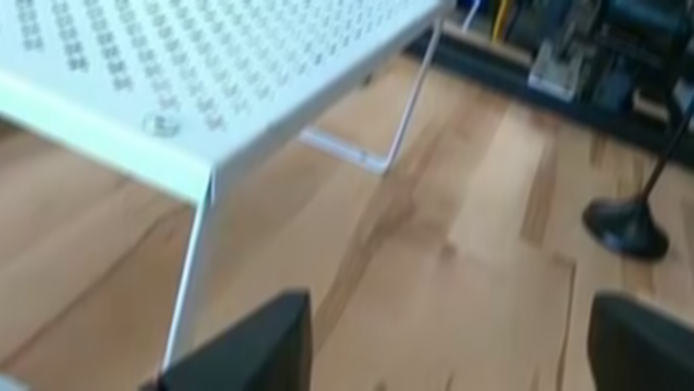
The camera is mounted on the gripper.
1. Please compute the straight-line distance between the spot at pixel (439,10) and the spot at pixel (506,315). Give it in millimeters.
approximately 184 mm
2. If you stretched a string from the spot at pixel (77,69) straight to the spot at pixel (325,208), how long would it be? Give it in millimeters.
approximately 253 mm
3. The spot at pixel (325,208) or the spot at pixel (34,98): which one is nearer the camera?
the spot at pixel (34,98)
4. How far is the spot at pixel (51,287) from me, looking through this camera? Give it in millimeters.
approximately 361 mm
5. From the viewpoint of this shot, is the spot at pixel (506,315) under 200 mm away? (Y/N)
N
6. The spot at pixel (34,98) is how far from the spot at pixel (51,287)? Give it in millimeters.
approximately 177 mm
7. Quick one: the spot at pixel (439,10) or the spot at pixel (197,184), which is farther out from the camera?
the spot at pixel (439,10)
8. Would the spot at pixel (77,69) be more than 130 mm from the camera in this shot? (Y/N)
Y
